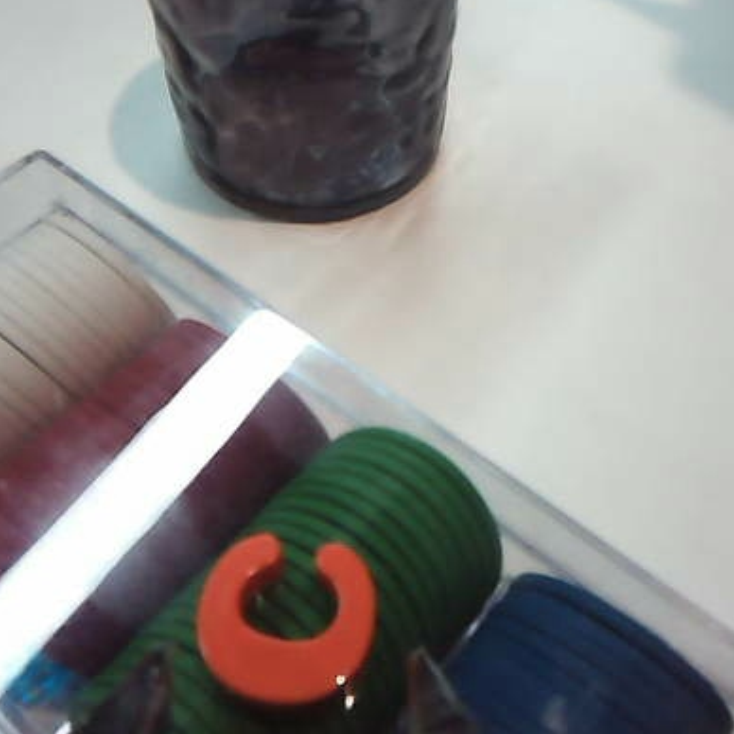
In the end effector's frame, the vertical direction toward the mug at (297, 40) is up.
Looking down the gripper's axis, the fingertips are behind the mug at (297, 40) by 0.122 m.
